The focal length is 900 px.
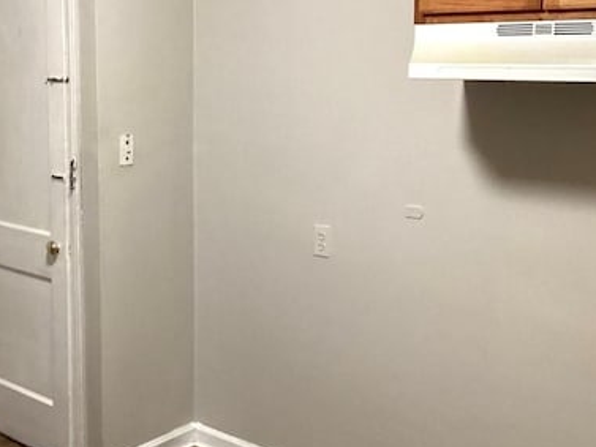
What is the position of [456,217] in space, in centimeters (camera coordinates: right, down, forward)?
(51, -2, 298)

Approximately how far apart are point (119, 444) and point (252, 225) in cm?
100

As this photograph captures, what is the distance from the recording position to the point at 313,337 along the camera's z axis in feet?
11.2

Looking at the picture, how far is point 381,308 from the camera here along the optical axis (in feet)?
10.6

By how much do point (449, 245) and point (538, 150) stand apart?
0.44 meters

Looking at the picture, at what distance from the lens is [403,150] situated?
10.1 feet

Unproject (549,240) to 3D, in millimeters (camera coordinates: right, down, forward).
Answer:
(760, 51, 2806)

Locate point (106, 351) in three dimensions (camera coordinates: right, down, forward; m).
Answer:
(-0.73, 0.49, 3.45)

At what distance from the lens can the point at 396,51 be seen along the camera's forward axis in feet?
9.99

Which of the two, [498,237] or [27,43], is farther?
[27,43]

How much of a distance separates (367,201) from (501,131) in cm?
56

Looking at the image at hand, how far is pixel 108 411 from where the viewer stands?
3.49 m

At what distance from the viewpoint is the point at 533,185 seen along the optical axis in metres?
2.81

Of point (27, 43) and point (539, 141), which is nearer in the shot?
point (539, 141)

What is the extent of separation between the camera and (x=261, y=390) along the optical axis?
363 centimetres

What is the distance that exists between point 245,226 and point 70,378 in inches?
35.9

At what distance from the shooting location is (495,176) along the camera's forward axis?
2.88 metres

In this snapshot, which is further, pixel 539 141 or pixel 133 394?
pixel 133 394

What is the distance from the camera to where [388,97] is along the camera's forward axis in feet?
10.1

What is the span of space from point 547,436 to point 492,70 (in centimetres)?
121

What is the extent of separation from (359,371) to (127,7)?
62.5 inches
